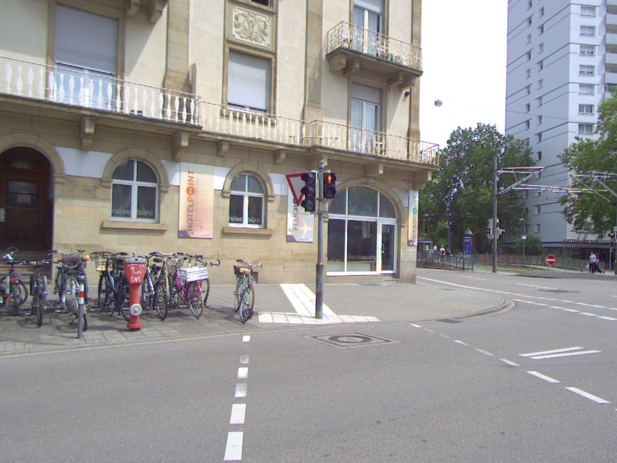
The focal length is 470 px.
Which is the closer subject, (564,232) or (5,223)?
(5,223)

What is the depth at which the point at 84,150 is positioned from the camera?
12.9 meters

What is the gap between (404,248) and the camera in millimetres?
19545

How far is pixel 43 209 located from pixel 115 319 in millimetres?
8011

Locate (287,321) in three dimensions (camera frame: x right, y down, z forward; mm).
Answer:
(-431, 1720, 9331)

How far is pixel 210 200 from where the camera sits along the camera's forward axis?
1494cm

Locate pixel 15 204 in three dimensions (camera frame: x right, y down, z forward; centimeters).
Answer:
(-908, -80, 1441)

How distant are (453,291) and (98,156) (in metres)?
11.8

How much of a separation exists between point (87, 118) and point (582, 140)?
65608 millimetres

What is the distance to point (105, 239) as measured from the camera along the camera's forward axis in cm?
1321

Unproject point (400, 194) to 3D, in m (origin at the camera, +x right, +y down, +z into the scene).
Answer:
(3.81, -1.45, 19.53)

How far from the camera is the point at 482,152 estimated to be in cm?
7364

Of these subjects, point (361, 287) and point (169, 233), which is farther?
point (361, 287)

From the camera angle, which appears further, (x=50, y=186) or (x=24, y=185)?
(x=24, y=185)

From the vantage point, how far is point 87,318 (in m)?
8.58

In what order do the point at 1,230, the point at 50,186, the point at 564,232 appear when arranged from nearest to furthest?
the point at 50,186, the point at 1,230, the point at 564,232

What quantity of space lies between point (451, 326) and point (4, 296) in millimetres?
8369

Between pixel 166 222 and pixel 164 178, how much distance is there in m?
1.27

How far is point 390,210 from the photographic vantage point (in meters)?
19.6

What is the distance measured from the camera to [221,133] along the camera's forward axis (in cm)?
1466

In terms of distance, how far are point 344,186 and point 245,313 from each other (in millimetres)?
9993

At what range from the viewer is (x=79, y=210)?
12.8m

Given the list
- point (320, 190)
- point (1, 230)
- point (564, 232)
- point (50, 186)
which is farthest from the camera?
point (564, 232)
